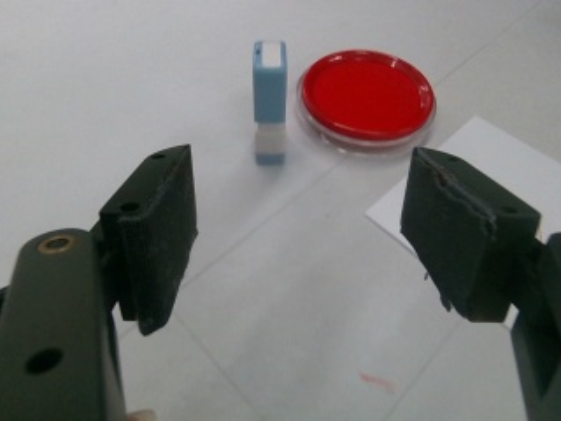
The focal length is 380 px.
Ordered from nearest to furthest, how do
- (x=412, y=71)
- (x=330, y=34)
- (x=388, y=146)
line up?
(x=388, y=146) < (x=412, y=71) < (x=330, y=34)

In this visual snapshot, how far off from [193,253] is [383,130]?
0.117 metres

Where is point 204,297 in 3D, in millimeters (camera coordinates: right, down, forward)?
(-33, 37, 162)

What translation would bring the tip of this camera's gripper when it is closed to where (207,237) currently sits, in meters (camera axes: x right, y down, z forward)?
(-0.037, 0.017, 0.070)

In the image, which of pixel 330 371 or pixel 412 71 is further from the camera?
pixel 412 71

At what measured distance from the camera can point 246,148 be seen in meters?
0.211

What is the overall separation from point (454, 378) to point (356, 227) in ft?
0.244

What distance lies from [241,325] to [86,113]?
15.9 cm

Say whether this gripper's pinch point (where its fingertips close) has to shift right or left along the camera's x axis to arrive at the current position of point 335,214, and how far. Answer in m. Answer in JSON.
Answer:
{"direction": "right", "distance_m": 0.024}

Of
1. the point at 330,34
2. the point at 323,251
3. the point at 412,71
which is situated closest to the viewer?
the point at 323,251

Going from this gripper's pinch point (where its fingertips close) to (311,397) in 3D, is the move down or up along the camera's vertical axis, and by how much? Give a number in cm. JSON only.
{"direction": "down", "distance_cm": 7.4}

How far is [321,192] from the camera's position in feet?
0.640

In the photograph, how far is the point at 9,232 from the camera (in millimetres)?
176

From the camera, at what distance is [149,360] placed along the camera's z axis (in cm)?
14.7

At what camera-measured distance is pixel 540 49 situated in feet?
0.891

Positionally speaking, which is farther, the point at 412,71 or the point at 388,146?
the point at 412,71

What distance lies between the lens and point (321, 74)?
0.228 meters

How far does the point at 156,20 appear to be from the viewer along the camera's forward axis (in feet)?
0.923

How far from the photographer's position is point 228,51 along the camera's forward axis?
261 mm

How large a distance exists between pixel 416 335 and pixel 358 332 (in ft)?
0.077

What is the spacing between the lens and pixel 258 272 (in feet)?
0.554

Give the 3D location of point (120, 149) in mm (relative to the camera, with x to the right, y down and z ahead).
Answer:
(-88, -33, 208)

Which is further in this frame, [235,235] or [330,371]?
[235,235]

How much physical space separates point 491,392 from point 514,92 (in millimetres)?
190

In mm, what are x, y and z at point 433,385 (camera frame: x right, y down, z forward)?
(58, 66, 145)

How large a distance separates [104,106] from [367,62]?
163mm

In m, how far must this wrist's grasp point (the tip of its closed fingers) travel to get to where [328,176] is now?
0.097
